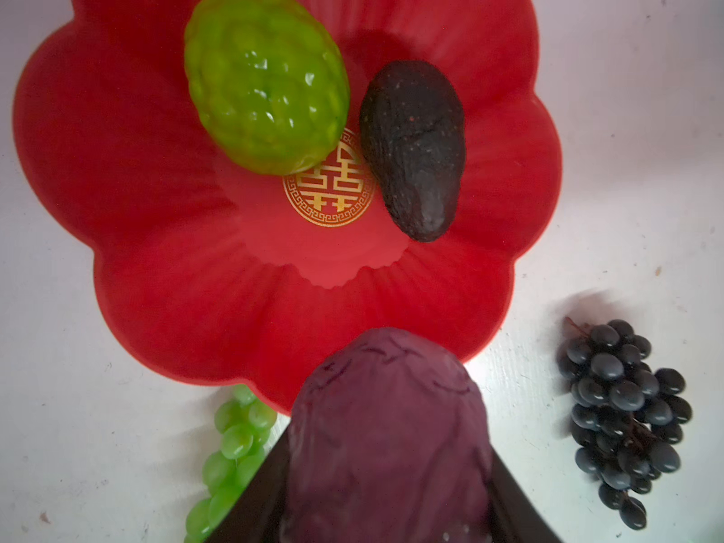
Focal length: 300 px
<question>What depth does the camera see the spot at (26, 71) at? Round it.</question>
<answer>approximately 12 cm</answer>
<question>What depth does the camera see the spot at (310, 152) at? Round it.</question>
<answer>approximately 15 cm</answer>
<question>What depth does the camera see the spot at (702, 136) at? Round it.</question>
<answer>approximately 23 cm</answer>
